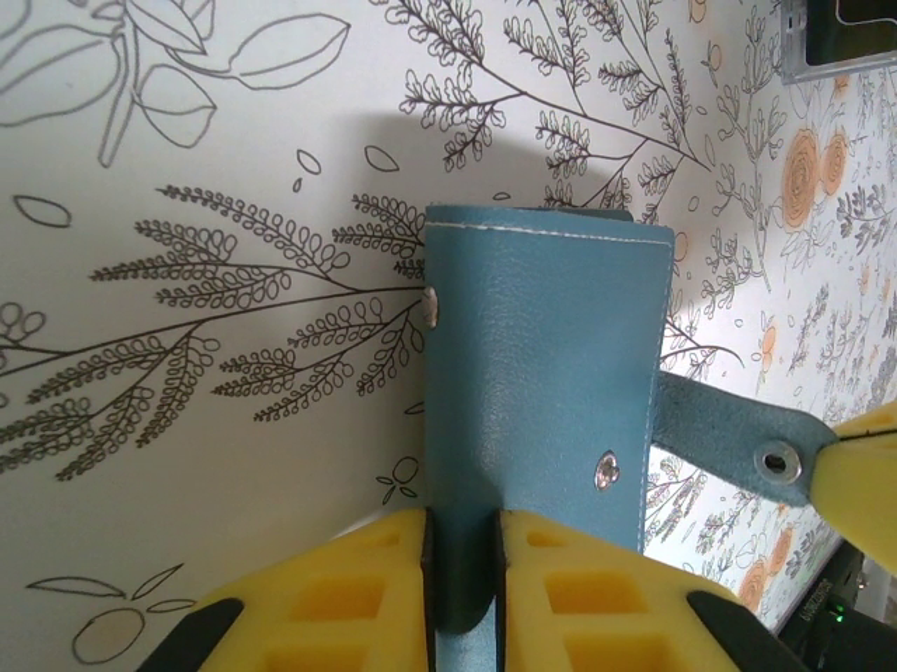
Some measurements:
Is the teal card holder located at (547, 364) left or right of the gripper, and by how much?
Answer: right 14 millimetres
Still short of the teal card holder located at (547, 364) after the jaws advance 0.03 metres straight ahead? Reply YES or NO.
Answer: NO
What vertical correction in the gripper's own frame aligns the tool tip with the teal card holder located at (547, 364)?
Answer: up 27 millimetres
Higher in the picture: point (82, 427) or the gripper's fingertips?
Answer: point (82, 427)
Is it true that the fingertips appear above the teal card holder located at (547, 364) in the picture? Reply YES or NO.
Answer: NO
